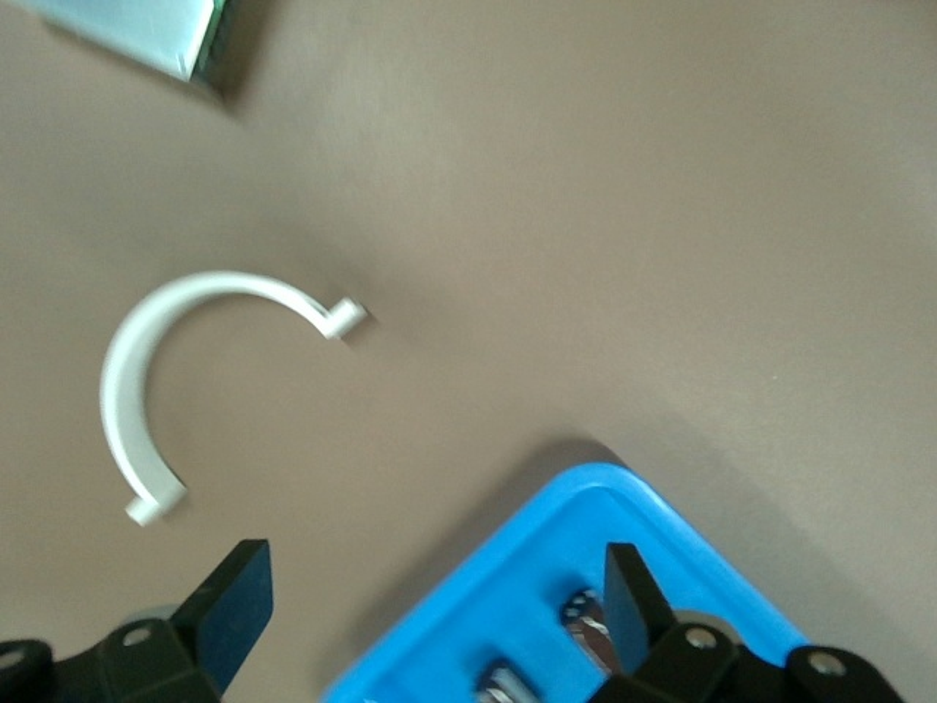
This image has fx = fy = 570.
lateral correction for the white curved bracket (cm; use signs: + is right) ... -19.0
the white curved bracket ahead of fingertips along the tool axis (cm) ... 19.0
